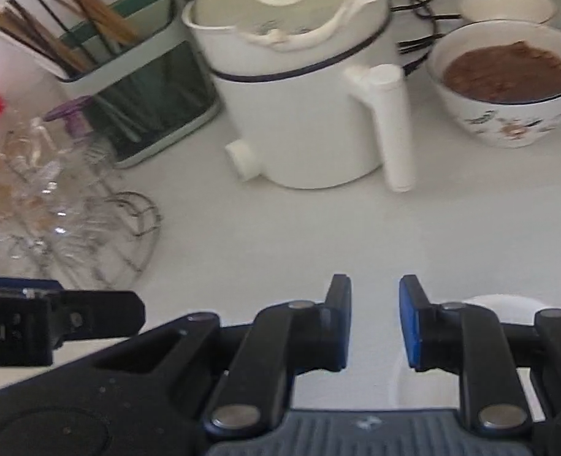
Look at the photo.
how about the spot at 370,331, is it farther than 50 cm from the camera No
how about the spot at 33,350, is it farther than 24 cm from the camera No
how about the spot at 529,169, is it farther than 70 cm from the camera No
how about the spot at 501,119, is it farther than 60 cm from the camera No
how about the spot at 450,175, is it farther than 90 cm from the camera No
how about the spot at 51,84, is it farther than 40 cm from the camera Yes
